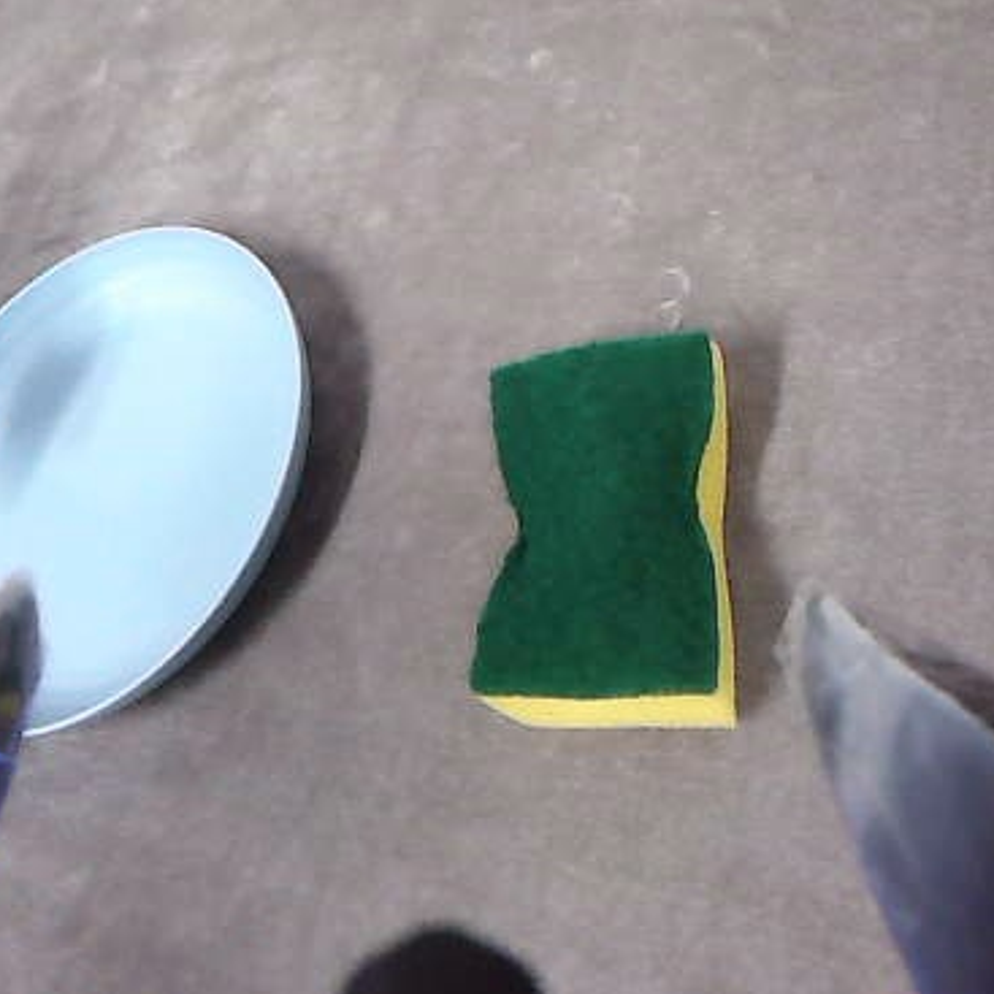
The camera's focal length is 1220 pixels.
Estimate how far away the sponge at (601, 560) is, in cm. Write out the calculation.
True span ≈ 10.2 cm
Opposite edges: (597, 344), (604, 723)
Span in pixels = √((604 − 597)² + (723 − 344)²) = 379 px
Depth = focal length × true span / span in pixels = 1220 × 10.2 / 379 = 32.8 cm
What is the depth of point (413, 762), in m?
0.355
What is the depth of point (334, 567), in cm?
40.0
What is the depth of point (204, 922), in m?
0.366
